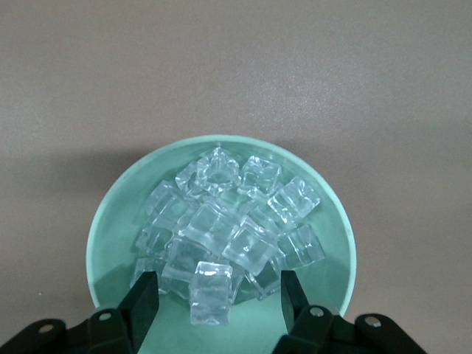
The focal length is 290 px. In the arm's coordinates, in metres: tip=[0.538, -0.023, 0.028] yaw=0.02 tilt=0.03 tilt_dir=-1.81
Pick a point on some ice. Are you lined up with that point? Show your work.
Ice: at (210, 284)
Going straight down, the gripper lands at: (218, 282)
Gap right in the picture ≈ -0.005 m
Gap up in the picture ≈ -0.001 m
Picture right, in the arm's axes = (cos(yaw), sin(yaw)) = (cos(0.02), sin(0.02)) = (1.000, 0.020)
Picture up, in the arm's axes = (-sin(yaw), cos(yaw)) = (-0.020, 1.000)
Move = gap right × picture right + gap up × picture up = -0.005 × (1.000, 0.020) + (-0.001) × (-0.020, 1.000) = (-0.005, -0.001) m
Target = tip + move = (0.538, -0.023) + (-0.005, -0.001) = (0.533, -0.024) m
Distance to move = √((-0.005)² + (-0.001)²) = 0.005 m
Lined up (within 0.02 m)? 0.005 < 0.02, so yes
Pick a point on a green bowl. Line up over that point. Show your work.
Green bowl: at (256, 326)
Going straight down, the gripper lands at: (218, 282)
Gap right in the picture ≈ 0.021 m
Gap up in the picture ≈ -0.028 m
Picture right, in the arm's axes = (cos(yaw), sin(yaw)) = (cos(0.02), sin(0.02)) = (1.000, 0.020)
Picture up, in the arm's axes = (-sin(yaw), cos(yaw)) = (-0.020, 1.000)
Move = gap right × picture right + gap up × picture up = 0.021 × (1.000, 0.020) + (-0.028) × (-0.020, 1.000) = (0.022, -0.028) m
Target = tip + move = (0.538, -0.023) + (0.022, -0.028) = (0.560, -0.051) m
Distance to move = √(0.022² + (-0.028)²) = 0.036 m
Lined up before the move (within 0.02 m)? 0.036 ≥ 0.02, so no
